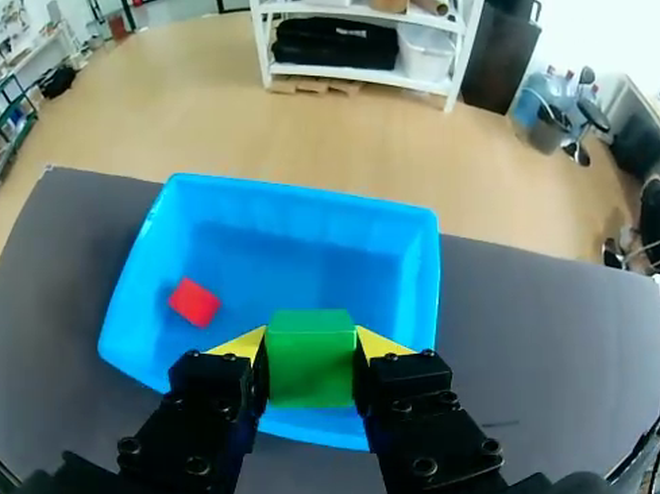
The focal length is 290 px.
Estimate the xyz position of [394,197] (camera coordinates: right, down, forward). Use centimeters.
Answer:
(26.7, -20.0, 114.3)

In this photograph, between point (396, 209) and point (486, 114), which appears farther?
point (486, 114)

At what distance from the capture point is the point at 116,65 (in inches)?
75.71

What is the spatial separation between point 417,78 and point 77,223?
160.6 cm

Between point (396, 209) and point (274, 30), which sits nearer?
point (396, 209)

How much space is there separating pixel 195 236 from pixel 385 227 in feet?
0.596

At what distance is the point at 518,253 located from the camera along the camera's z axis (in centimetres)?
26.3

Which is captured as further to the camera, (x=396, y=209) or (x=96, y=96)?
(x=96, y=96)

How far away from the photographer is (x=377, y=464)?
0.597 ft

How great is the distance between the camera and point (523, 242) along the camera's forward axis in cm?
105.6

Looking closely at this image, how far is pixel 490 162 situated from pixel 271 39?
1.405 meters

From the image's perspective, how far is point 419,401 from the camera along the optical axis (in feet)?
0.234

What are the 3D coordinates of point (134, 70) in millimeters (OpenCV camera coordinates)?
(-1799, -1593, 1788)

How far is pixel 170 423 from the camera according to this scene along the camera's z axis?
0.183 feet

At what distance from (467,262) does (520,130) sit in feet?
5.589

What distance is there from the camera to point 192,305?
0.688ft

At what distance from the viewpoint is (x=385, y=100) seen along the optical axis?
56.89 inches

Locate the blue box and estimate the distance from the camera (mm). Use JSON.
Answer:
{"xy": [424, 267], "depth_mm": 192}
